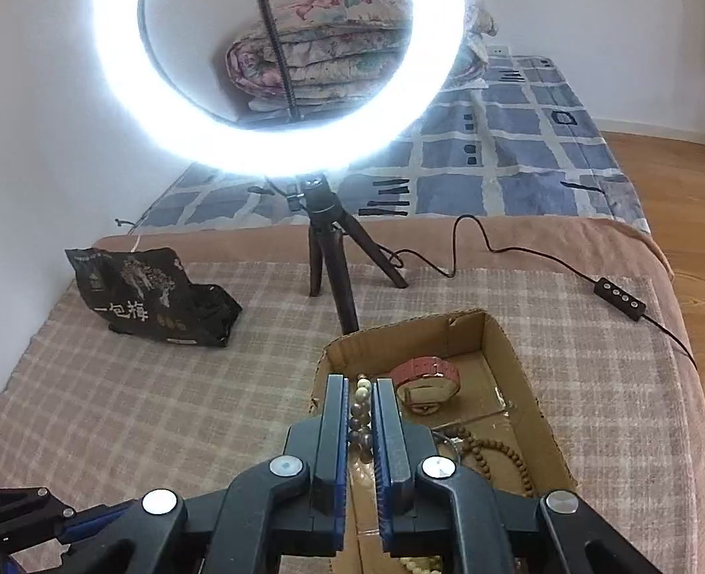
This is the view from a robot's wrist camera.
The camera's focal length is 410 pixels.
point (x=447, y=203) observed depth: 63 centimetres.
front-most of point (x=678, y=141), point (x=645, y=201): Point (x=645, y=201).
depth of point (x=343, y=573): 24 centimetres.
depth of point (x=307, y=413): 40 centimetres.
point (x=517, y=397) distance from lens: 33 centimetres.
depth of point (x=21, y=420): 44 centimetres.
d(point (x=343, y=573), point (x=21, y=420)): 54 centimetres.
